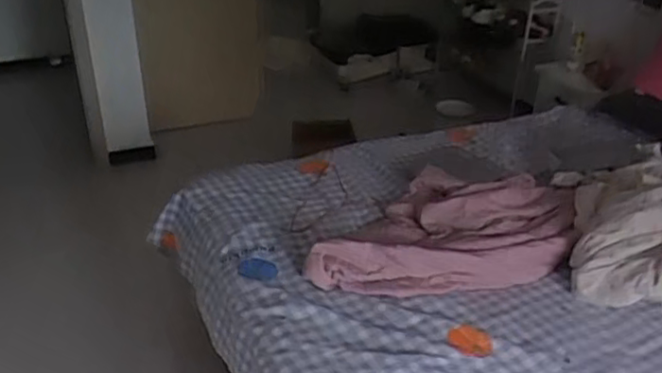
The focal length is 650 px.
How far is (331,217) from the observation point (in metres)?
1.78

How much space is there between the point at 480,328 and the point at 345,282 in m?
0.33

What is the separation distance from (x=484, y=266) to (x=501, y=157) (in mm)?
544

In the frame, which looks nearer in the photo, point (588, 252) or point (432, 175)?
point (588, 252)

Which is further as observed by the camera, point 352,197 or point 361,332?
point 352,197

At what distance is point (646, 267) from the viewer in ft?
4.84

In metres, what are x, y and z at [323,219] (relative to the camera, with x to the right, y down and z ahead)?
(-0.019, 0.089, 1.774)

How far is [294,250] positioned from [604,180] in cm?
85.1

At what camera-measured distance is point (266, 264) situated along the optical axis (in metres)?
1.65

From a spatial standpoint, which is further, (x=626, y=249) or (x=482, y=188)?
(x=482, y=188)

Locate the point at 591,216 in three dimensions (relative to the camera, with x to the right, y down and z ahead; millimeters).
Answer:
(651, 74, 1627)

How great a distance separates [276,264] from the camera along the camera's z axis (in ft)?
5.41

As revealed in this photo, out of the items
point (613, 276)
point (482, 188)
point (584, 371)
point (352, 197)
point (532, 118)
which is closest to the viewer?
point (584, 371)

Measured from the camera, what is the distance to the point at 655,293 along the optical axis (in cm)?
143.7

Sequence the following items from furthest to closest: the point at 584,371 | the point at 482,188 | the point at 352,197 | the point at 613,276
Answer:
1. the point at 352,197
2. the point at 482,188
3. the point at 613,276
4. the point at 584,371

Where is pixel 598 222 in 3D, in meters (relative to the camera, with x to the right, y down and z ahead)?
(0.647, 0.086, 1.575)

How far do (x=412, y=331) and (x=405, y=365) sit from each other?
0.12m

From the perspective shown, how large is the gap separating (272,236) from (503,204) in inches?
23.94

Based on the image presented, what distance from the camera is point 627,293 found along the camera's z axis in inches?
58.42

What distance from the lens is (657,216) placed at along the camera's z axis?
1.52 meters

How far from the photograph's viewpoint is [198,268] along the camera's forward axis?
1702 mm

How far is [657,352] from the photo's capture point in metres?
1.43

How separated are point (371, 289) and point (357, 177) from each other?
0.48 m
